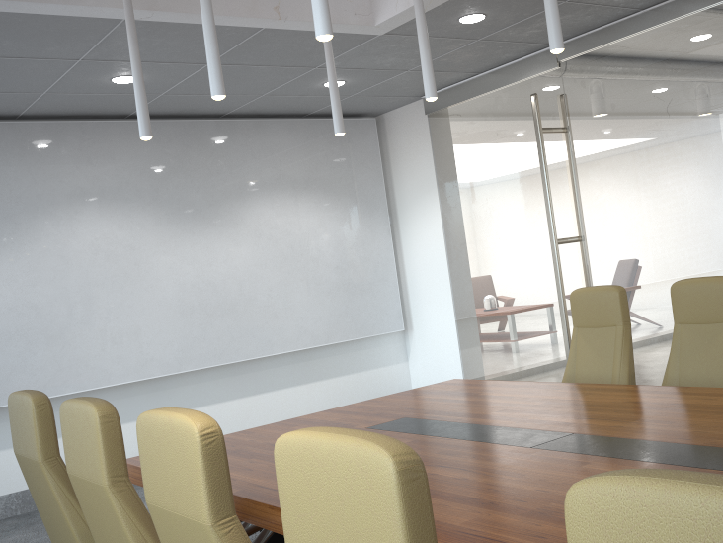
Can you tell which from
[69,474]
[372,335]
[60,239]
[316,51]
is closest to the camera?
[69,474]

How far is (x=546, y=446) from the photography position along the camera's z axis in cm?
351

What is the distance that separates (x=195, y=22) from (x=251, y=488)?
137 inches

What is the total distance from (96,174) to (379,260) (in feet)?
10.7

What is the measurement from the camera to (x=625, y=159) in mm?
7361

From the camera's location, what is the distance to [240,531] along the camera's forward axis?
2.16 m

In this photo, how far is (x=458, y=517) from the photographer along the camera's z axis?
2722 mm

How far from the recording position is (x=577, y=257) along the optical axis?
7936 millimetres

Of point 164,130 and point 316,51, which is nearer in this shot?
point 316,51

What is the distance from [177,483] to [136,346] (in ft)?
20.9

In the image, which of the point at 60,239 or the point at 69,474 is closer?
the point at 69,474

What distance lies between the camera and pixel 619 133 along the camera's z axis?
7382 millimetres

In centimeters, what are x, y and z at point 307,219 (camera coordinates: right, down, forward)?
(-58, -57, 951)

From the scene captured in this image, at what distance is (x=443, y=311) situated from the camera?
31.8 ft

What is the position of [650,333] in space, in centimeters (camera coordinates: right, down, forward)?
(247, 53, 735)

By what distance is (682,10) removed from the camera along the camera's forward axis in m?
6.70

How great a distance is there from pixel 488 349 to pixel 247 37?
168 inches

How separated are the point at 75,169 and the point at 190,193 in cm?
111

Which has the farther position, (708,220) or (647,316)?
(647,316)

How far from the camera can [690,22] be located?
22.0 feet

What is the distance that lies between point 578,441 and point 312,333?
6.09 m

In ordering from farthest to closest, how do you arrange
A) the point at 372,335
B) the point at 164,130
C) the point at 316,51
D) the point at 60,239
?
the point at 372,335, the point at 164,130, the point at 60,239, the point at 316,51

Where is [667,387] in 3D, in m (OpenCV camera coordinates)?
(1.58, 0.60, 4.44)
